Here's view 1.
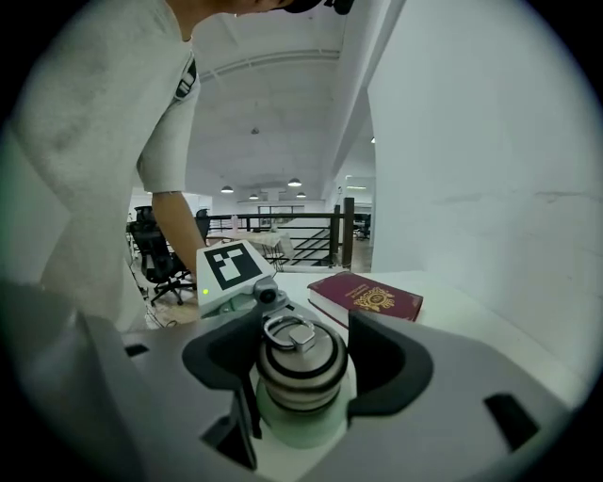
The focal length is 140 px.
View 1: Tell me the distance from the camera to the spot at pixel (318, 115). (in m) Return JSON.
{"answer_m": 2.54}
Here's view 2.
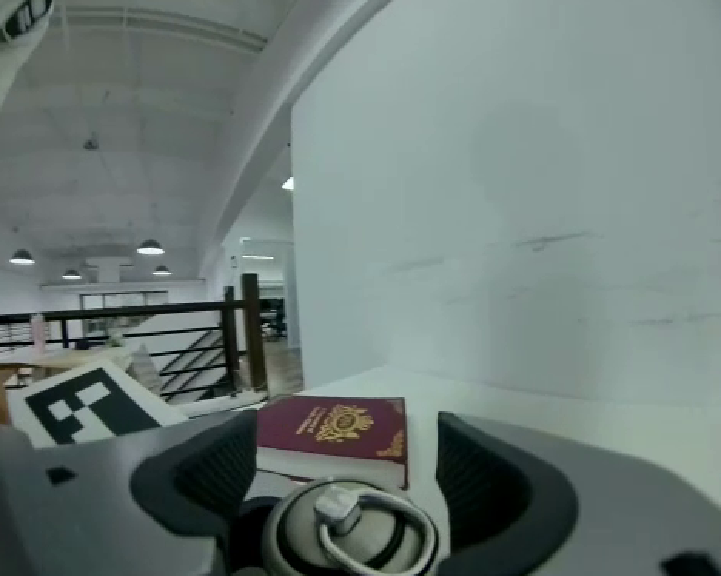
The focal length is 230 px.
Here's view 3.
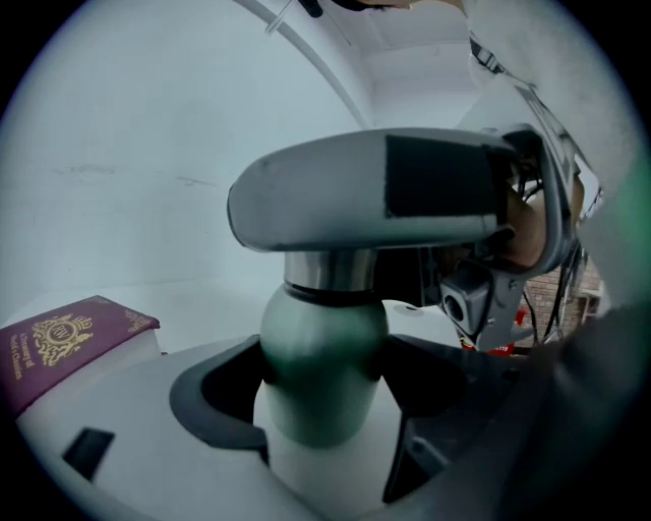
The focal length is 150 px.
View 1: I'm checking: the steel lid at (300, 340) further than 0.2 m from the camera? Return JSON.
{"answer": false}
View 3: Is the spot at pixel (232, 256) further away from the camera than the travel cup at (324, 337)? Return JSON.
{"answer": true}
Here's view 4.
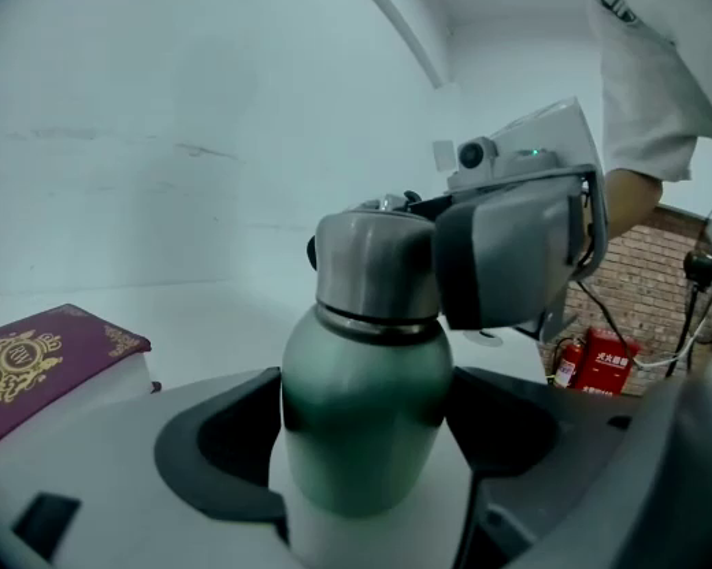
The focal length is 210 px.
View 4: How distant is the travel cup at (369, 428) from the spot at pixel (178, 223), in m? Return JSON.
{"answer_m": 0.49}
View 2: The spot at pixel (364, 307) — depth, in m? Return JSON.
{"answer_m": 0.75}
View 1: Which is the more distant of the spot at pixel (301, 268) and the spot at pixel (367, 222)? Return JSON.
{"answer": "spot at pixel (367, 222)"}
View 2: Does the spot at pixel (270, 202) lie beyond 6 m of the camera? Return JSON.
{"answer": false}
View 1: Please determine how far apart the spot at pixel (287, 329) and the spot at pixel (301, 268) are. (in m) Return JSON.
{"answer_m": 2.45}
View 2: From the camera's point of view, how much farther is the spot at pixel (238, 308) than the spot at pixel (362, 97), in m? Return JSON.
{"answer_m": 1.29}
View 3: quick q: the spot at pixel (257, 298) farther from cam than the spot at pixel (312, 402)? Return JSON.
{"answer": true}
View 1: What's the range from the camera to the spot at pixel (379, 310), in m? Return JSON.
{"answer_m": 0.22}
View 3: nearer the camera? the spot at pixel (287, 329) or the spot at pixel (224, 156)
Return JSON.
{"answer": "spot at pixel (287, 329)"}
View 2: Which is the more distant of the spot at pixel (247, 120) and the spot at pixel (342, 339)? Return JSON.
{"answer": "spot at pixel (247, 120)"}
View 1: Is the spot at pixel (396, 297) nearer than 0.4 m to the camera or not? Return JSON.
{"answer": true}
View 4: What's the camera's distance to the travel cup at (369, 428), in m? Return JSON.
{"answer_m": 0.08}
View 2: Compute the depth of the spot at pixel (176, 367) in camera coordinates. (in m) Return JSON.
{"answer_m": 1.95}
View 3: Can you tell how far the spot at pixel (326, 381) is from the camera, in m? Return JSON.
{"answer_m": 0.06}
